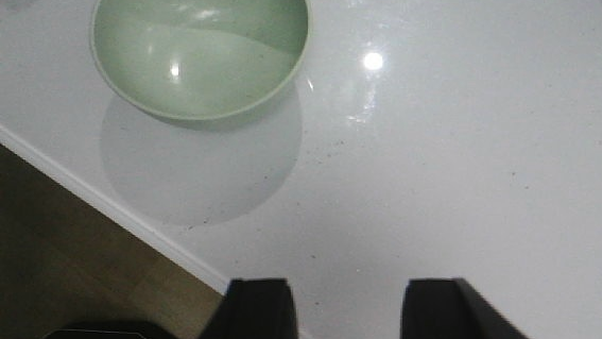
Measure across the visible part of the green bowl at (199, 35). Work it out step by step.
True span: about 12.8 cm
Edge pixels: (91, 28), (308, 28)
Span in the image = 308 - 91 = 217 px
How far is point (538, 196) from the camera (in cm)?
35.3
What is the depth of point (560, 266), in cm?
33.7
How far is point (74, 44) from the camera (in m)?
0.382
